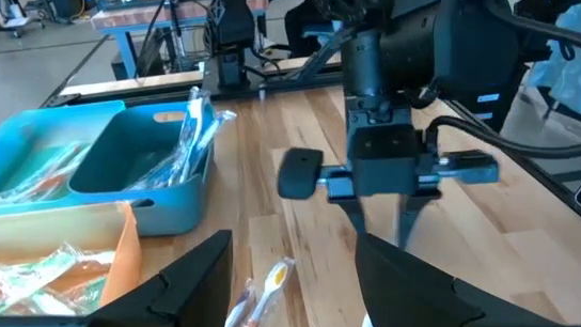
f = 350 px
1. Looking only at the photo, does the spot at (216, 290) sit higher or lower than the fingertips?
lower
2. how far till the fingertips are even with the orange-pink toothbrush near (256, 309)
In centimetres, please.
16.7 centimetres
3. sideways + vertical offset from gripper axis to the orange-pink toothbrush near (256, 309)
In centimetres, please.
1.7 centimetres to the left; 15.4 centimetres down
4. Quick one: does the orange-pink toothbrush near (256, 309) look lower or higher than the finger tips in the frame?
lower
